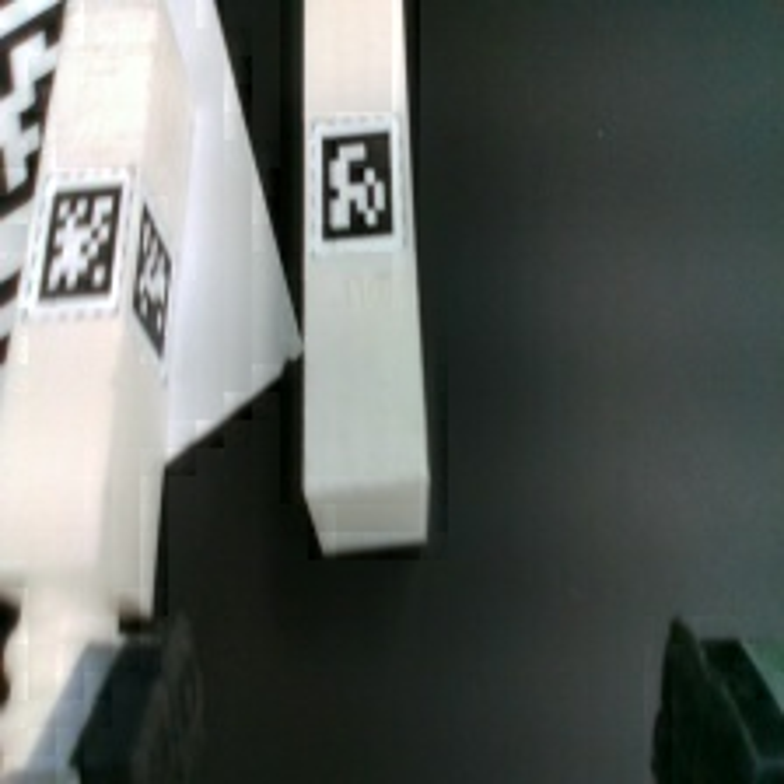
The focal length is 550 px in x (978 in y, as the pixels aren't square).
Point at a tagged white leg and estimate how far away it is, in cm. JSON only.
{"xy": [369, 316], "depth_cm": 14.6}
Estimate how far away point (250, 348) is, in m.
0.176
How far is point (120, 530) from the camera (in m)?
0.141
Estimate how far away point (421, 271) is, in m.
0.182
